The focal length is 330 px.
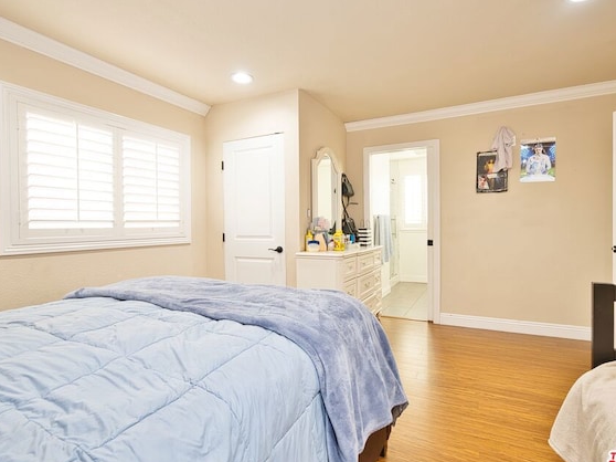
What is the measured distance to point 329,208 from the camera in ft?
12.5

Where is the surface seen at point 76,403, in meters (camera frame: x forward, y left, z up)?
(0.74, 0.51, -0.38)

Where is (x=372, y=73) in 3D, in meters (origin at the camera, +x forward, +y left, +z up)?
(2.88, -0.57, 1.38)

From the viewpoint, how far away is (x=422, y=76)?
2.96m

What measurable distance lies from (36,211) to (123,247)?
694mm

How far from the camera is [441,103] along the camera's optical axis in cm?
365

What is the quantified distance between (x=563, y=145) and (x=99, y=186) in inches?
173

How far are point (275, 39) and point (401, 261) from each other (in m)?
5.28

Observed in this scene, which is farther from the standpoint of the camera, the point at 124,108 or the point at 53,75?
the point at 124,108

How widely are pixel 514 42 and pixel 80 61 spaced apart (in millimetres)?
3291

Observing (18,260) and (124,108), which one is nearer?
(18,260)

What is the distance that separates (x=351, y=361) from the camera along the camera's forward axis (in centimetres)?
133

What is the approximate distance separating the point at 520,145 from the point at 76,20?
13.3 ft

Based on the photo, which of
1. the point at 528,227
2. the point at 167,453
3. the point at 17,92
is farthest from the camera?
the point at 528,227

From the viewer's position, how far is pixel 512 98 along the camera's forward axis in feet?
11.5

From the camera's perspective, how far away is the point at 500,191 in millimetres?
3612

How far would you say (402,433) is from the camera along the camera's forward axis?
190 centimetres

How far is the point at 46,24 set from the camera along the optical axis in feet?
7.16

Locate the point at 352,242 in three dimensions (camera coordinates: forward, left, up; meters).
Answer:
(3.93, -0.53, -0.14)

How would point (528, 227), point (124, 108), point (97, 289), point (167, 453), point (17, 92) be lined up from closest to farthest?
point (167, 453), point (97, 289), point (17, 92), point (124, 108), point (528, 227)

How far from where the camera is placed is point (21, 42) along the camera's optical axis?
2.25m

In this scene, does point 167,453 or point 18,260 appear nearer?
point 167,453

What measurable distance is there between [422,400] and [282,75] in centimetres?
280
